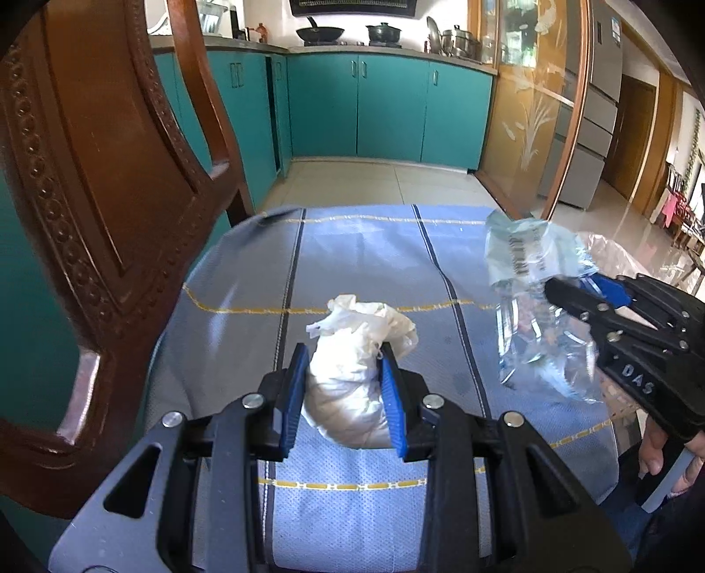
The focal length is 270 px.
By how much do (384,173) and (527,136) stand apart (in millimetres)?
890

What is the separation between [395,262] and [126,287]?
26.2cm

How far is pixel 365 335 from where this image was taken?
0.360ft

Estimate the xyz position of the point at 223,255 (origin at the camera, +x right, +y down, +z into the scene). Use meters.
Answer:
(-0.138, -0.033, 0.293)

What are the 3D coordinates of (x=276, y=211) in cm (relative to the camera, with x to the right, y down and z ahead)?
(-9.4, -10.3, 36.8)

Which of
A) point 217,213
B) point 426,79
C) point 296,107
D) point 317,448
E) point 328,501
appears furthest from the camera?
point 296,107

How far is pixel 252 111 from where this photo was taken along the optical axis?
92.1 cm

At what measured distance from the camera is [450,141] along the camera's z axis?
1487 millimetres

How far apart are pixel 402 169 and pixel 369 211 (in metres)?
1.40

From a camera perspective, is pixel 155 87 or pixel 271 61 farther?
pixel 271 61

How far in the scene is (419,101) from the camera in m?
1.32

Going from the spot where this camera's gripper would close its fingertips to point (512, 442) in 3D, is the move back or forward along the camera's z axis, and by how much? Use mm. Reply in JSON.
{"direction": "back", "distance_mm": 78}

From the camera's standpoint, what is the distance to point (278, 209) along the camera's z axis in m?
0.37

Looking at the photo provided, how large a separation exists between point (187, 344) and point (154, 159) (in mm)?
167

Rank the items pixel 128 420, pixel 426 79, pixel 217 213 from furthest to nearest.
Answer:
pixel 426 79 → pixel 217 213 → pixel 128 420

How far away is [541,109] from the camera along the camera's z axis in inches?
31.68

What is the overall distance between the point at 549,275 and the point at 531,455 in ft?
0.47

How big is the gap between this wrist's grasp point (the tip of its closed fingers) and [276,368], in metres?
0.11

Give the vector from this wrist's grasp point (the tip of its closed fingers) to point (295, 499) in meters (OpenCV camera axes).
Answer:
(-0.031, 0.109, 0.006)

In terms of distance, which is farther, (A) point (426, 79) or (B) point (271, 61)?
(A) point (426, 79)

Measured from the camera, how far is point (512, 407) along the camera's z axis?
174 mm

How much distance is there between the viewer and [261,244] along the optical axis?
335mm

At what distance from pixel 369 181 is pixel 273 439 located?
1.53 m

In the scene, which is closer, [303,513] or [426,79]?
[303,513]

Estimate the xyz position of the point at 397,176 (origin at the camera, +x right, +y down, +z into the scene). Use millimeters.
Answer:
(334, -646, 1518)

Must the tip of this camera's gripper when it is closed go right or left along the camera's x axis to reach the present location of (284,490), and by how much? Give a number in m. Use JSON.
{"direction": "left", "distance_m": 0.039}

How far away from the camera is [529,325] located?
0.14 meters
